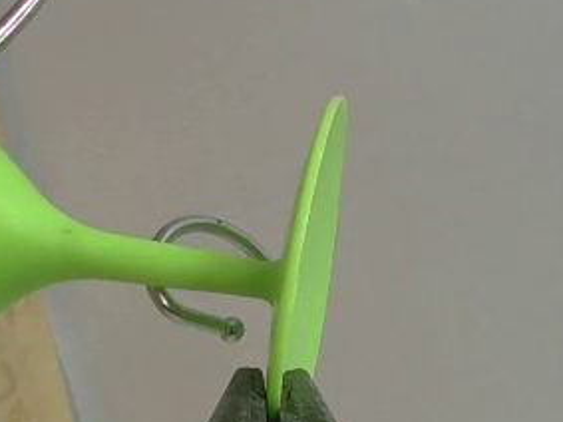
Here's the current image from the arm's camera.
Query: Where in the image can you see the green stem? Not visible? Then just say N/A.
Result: (144, 255)
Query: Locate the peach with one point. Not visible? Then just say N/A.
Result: N/A
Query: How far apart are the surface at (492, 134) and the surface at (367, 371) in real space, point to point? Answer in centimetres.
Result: Estimated: 15.3 centimeters.
